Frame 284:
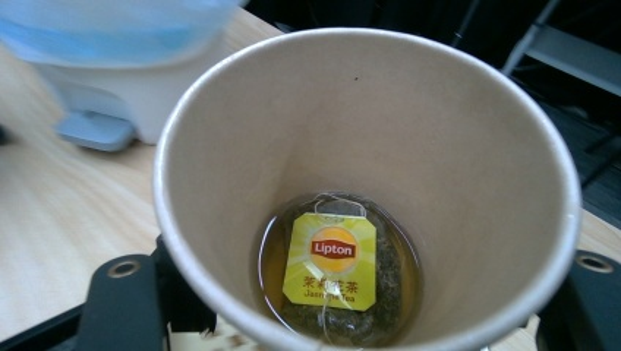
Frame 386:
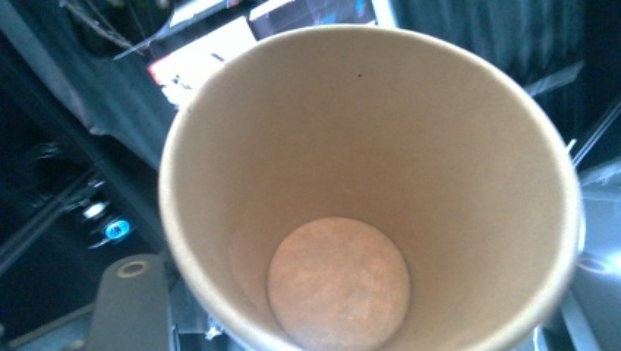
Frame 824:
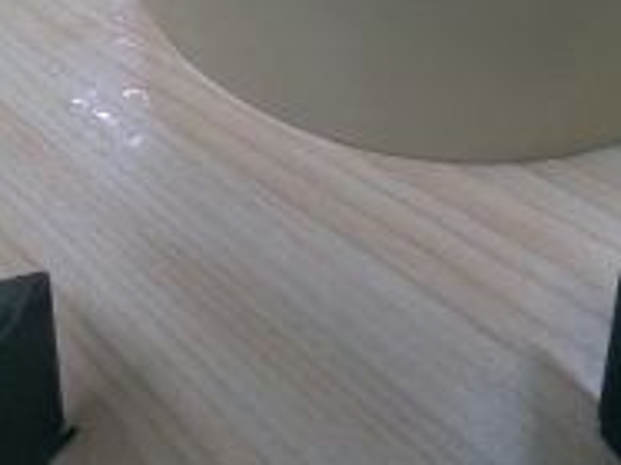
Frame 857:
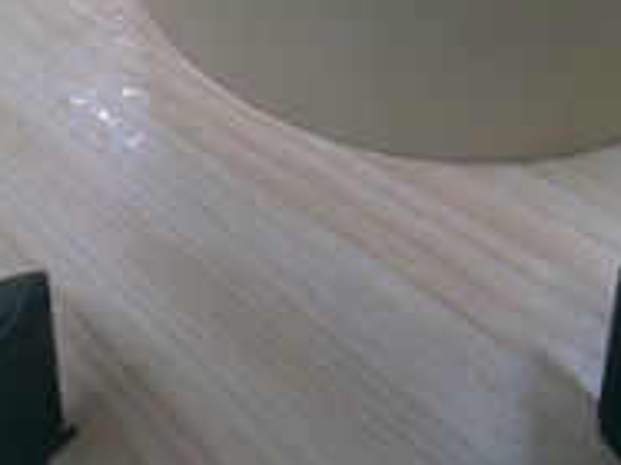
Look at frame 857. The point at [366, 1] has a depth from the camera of 100 mm.
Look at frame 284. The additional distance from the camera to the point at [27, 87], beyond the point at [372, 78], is 277 mm.
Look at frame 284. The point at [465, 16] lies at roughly 1839 mm from the camera.
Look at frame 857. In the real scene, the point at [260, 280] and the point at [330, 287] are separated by 11 mm, point to point.
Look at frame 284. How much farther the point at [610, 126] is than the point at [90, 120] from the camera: 1262 mm.
